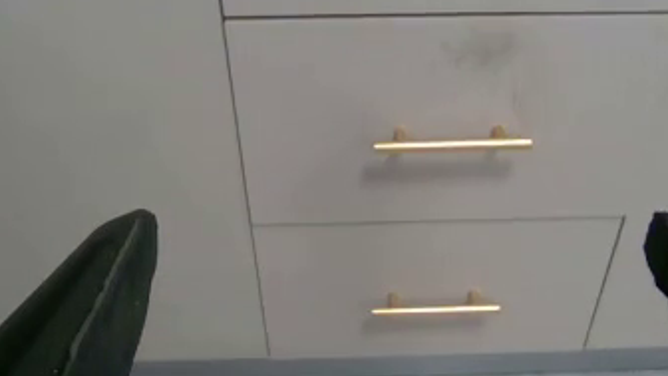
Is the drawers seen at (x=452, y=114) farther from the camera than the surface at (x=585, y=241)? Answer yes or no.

no

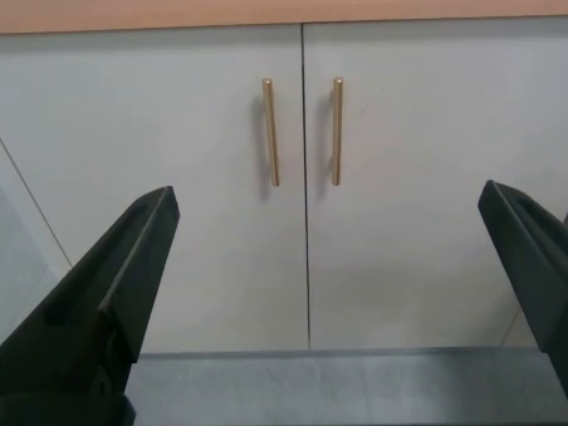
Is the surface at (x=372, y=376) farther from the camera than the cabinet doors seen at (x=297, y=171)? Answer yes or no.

yes

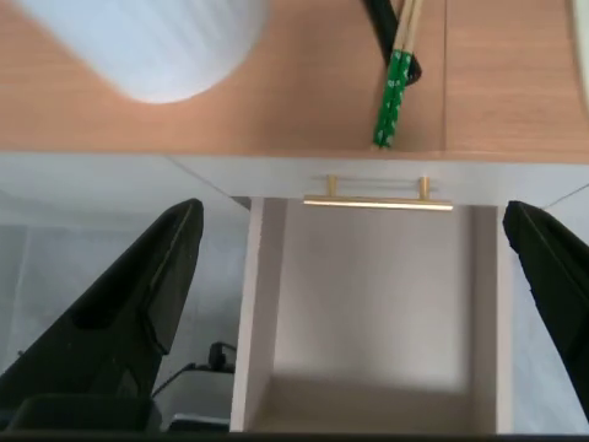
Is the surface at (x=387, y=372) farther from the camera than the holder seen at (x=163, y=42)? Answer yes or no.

yes

